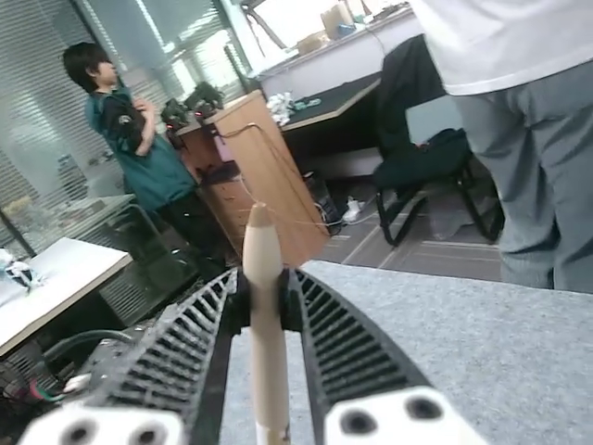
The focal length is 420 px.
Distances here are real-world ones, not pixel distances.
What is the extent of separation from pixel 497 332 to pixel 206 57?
287.9 cm

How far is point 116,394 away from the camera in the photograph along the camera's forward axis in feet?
0.27

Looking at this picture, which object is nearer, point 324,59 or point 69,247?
point 69,247

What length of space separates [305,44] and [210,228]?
1.24 meters

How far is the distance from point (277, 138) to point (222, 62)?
125.8 centimetres

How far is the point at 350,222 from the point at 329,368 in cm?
237.1

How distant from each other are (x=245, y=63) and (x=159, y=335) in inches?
122.80

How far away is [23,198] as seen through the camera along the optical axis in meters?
2.29

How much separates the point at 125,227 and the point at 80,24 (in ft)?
4.00

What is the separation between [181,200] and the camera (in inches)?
87.00

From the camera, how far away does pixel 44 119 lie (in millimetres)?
2340

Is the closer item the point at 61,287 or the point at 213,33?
the point at 61,287

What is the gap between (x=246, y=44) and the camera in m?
2.96

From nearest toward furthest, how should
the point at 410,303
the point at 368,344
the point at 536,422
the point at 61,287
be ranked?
the point at 368,344, the point at 536,422, the point at 410,303, the point at 61,287

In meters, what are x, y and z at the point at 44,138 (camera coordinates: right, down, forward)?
(-1.366, -0.440, 2.339)

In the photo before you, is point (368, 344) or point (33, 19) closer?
point (368, 344)

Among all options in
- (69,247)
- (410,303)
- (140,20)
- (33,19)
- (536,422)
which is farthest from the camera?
(140,20)

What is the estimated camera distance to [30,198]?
2.30 m

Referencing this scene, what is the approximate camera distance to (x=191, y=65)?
289.7 cm

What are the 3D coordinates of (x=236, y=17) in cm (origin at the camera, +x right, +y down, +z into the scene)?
(-37.5, -138.8, 292.2)

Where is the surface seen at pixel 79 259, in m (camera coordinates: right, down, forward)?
(-0.836, 0.162, 1.670)

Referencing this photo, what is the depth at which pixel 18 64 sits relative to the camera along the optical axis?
2.28 meters

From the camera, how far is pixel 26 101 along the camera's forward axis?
229.9 centimetres
